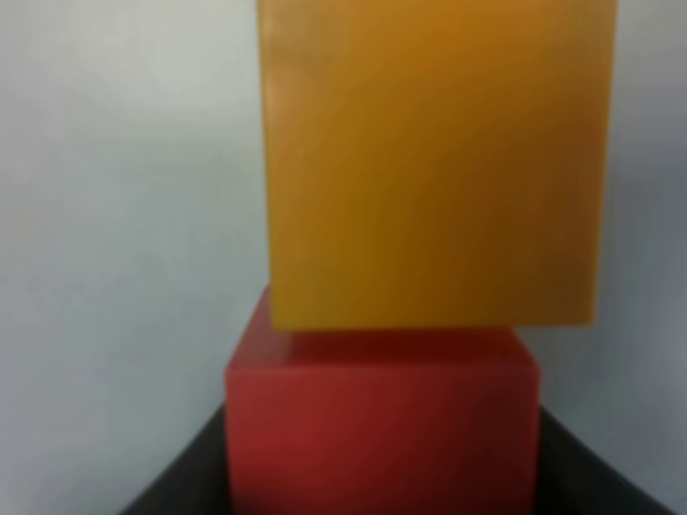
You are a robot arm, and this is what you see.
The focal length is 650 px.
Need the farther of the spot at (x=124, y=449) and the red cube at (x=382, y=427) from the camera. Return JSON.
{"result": "spot at (x=124, y=449)"}
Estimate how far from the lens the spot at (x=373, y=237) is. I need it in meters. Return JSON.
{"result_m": 0.080}
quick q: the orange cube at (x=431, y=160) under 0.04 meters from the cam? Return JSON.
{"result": false}
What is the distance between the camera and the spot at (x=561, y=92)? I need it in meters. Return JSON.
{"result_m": 0.076}
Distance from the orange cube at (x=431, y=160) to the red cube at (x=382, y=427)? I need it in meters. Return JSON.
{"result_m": 0.037}
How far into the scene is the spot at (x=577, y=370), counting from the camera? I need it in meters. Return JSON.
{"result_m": 0.128}
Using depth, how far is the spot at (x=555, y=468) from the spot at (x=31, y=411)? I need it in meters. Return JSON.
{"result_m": 0.100}
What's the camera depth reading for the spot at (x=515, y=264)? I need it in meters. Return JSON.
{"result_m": 0.080}
